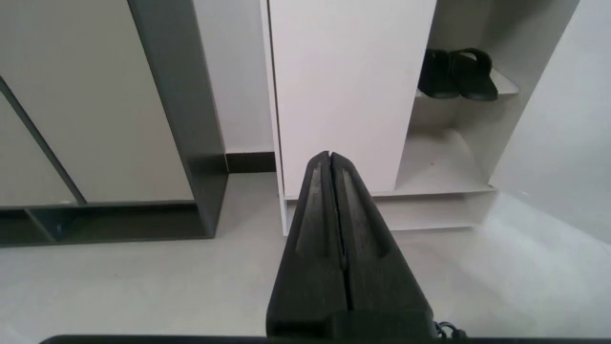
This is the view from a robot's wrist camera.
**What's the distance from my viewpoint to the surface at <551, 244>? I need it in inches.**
about 26.8 inches

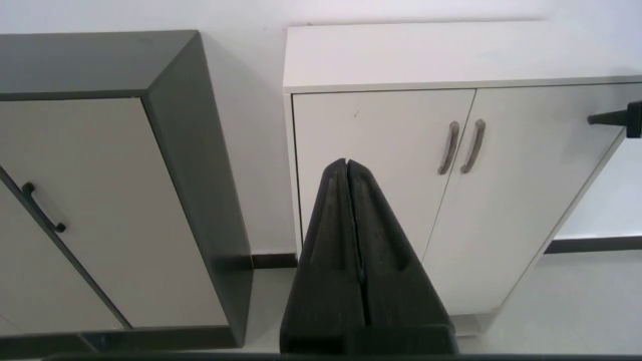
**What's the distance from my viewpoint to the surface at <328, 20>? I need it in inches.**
about 21.9 inches

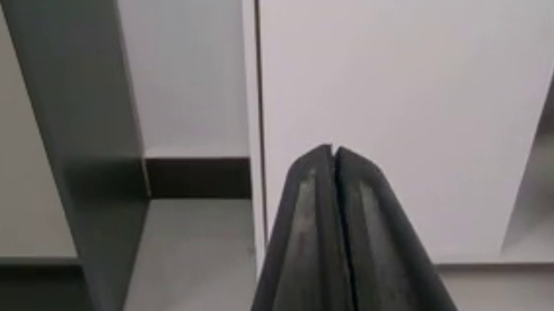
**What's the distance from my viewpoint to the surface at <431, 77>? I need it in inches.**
about 18.8 inches

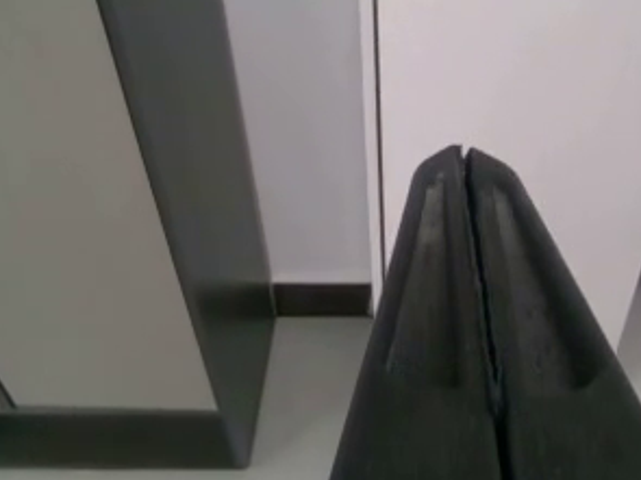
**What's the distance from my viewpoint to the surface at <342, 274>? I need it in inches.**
about 36.9 inches

